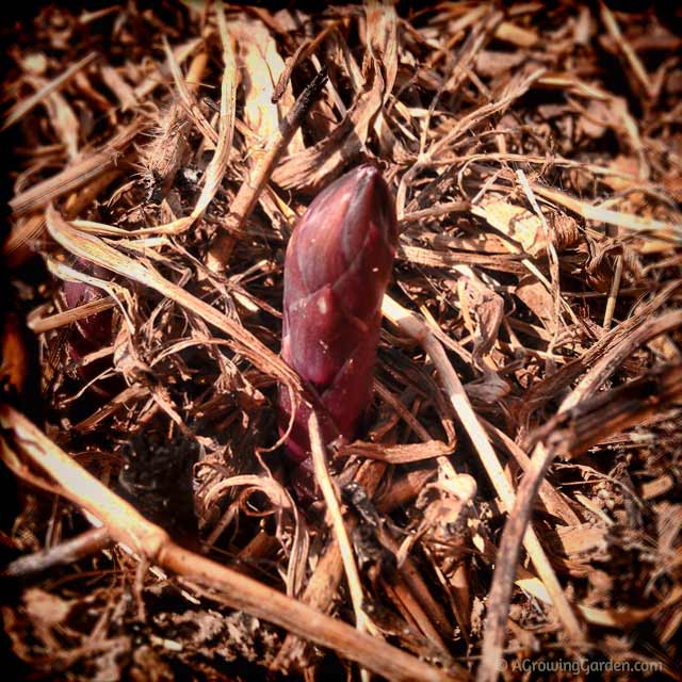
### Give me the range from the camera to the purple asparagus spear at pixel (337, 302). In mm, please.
approximately 125 millimetres

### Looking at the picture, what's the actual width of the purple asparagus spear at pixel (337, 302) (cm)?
approximately 1.5 centimetres

